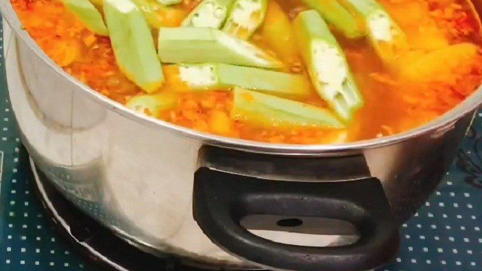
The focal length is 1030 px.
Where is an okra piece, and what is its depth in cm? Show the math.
Position in the image: (234, 78)
Edge pixels: (164, 71), (310, 86)
Size in the image = √((310 − 164)² + (86 − 71)²) = 147 px
True size ≈ 7.2 cm
Depth = focal length × true size ÷ size in the image = 1030 × 7.2 ÷ 147 = 50.4 cm
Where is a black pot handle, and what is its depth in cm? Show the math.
Position in the image: (290, 212)
Edge pixels: (193, 204), (397, 237)
Size in the image = √((397 − 193)² + (237 − 204)²) = 207 px
True size ≈ 8.5 cm
Depth = focal length × true size ÷ size in the image = 1030 × 8.5 ÷ 207 = 42.3 cm
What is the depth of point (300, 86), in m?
0.518
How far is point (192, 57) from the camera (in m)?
0.517
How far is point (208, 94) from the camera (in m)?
0.507
